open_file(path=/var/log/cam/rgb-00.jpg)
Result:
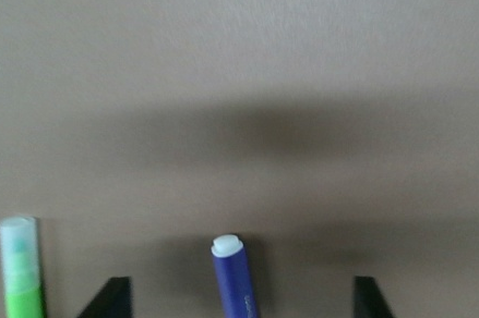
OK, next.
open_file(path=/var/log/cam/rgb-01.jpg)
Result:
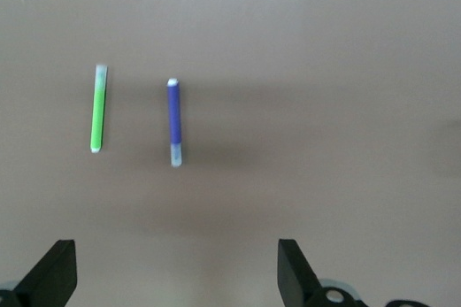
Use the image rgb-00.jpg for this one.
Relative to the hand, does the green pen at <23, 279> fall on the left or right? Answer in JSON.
{"value": "left"}
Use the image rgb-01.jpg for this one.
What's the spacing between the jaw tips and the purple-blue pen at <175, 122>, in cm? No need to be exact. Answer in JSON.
{"value_cm": 35}
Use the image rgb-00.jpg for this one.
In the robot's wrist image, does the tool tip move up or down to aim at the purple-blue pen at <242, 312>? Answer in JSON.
{"value": "down"}
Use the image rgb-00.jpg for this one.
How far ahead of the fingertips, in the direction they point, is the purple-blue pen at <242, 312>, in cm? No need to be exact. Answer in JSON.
{"value_cm": 3}
